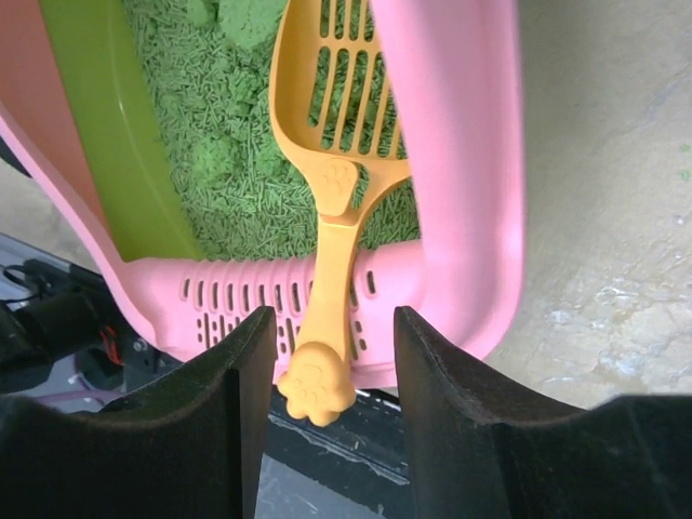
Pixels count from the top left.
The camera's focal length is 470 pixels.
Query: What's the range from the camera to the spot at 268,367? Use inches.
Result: 5.0
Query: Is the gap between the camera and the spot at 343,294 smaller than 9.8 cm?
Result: no
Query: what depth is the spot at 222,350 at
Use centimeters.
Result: 10.3
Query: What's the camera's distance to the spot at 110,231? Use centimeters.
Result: 30.1
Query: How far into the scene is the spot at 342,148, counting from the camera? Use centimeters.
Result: 28.2
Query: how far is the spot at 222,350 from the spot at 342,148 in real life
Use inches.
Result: 7.9
